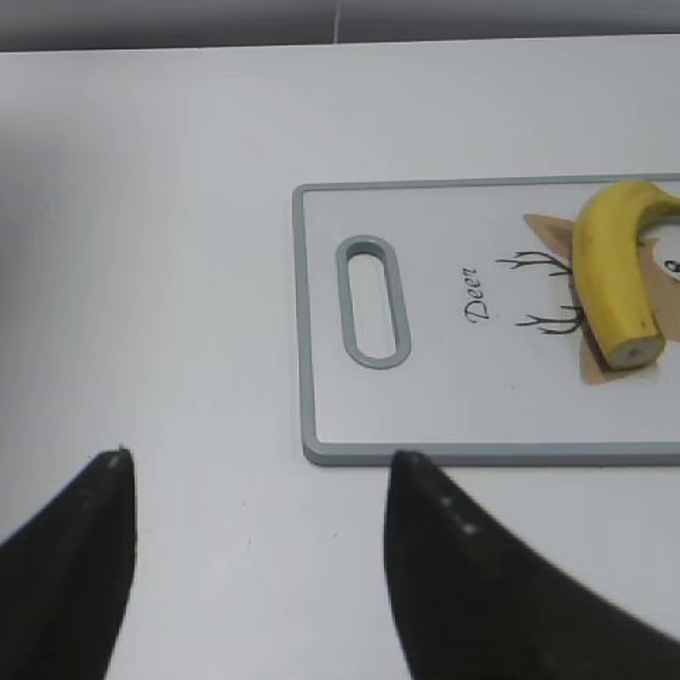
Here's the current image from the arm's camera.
Right now, the board @ (412,412) is 11.5 inches from the gripper tips.
